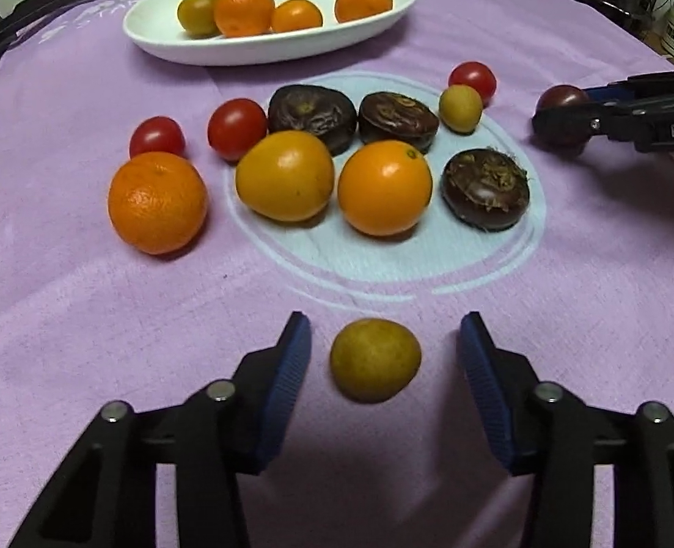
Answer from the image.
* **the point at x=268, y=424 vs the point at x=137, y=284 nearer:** the point at x=268, y=424
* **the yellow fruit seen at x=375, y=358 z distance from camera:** 11cm
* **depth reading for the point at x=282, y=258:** 15cm
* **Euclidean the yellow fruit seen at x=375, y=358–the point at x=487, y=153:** 11cm
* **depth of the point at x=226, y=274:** 15cm
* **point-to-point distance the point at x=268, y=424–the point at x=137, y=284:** 10cm
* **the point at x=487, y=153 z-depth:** 16cm
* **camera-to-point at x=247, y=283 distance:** 14cm
